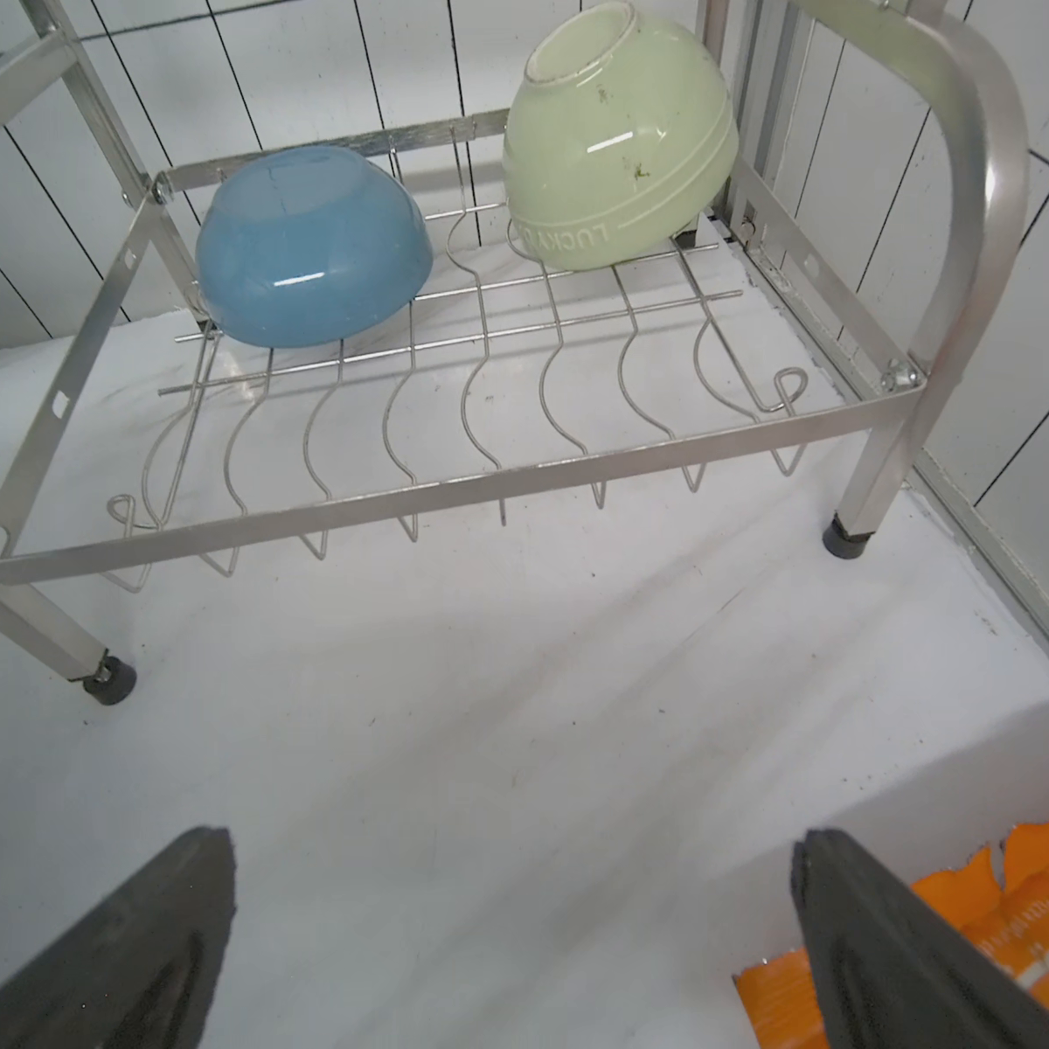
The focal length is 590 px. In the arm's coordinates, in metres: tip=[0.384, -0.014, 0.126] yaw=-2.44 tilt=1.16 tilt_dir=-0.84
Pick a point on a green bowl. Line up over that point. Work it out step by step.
Green bowl: at (618, 133)
Where the gripper would land: (550, 951)
Error right in the picture: about 0.042 m
Error up in the picture: about 0.254 m
Picture right, in the arm's axes = (cos(yaw), sin(yaw)) = (cos(-2.44), sin(-2.44)) = (-0.764, -0.645)
Picture up, in the arm's axes = (-sin(yaw), cos(yaw)) = (0.645, -0.764)
Move = error right * picture right + error up * picture up = 0.042 * (-0.764, -0.645) + 0.254 * (0.645, -0.764) = (0.132, -0.221) m
New position = tip + move = (0.384, -0.014) + (0.132, -0.221) = (0.516, -0.235) m
Distance to move = sqrt(0.132^2 + (-0.221)^2) = 0.257 m
Lined up before moving (within 0.02 m)? 0.257 >= 0.02, so no
